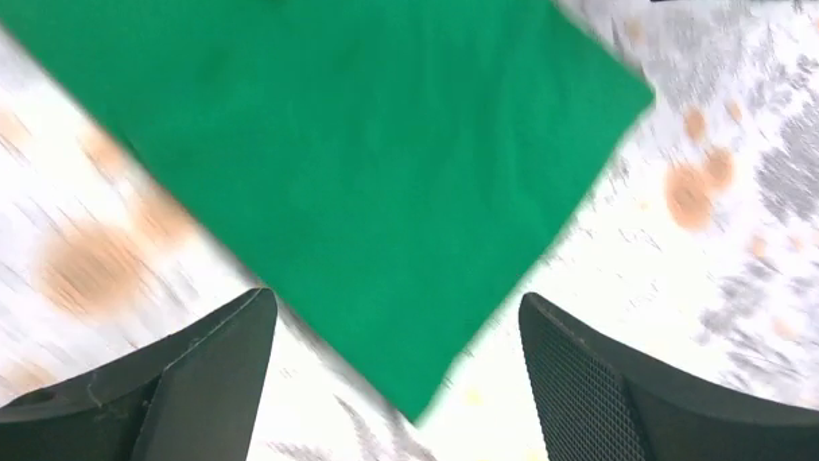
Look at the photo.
Query: What is the Euclidean distance from the gripper fingertips to the green cloth at [361, 90], in metres? Just the number.
Result: 0.147
